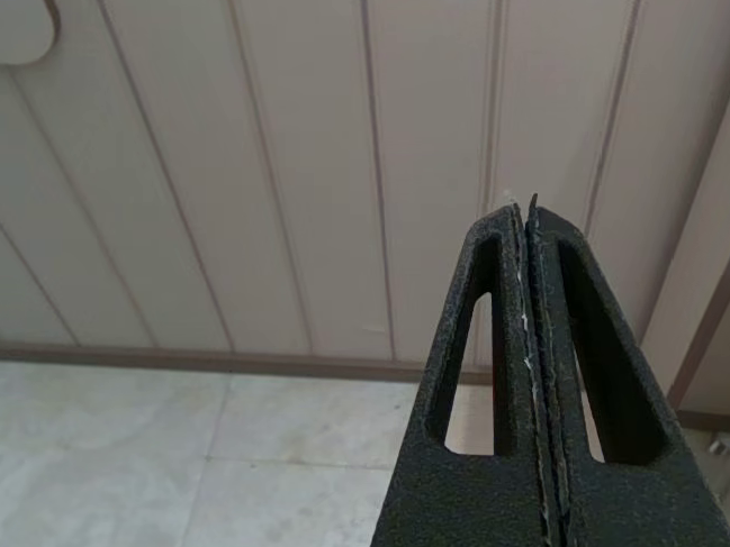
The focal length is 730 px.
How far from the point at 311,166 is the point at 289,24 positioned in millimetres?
175

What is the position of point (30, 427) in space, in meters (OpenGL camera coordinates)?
(-0.488, -0.223, -1.154)

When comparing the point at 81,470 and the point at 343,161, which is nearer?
the point at 343,161

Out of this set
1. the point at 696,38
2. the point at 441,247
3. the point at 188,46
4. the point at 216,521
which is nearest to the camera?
the point at 696,38

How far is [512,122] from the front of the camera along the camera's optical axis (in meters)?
0.727

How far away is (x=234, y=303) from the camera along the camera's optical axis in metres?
1.037

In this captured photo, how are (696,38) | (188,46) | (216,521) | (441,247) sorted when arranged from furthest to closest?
(216,521), (441,247), (188,46), (696,38)

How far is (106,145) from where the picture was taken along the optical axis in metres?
0.840

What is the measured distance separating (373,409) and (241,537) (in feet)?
0.800

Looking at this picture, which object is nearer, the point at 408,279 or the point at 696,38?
the point at 696,38

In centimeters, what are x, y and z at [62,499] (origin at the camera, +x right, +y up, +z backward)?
(-41.4, -30.8, -107.7)

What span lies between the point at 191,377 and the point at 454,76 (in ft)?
2.207

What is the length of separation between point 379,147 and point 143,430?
59.6 cm

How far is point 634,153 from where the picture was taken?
728mm

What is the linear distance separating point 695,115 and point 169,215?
0.600 m

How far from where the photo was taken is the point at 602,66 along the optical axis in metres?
0.661

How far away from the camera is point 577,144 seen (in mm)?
734

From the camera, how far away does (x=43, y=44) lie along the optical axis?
73.0 centimetres

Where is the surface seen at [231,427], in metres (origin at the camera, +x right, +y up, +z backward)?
(-0.194, -0.219, -1.103)

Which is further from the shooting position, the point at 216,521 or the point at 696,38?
the point at 216,521

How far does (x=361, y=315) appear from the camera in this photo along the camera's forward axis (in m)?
1.016

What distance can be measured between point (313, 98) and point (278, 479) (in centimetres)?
55.3

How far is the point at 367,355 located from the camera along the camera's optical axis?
108.9 centimetres
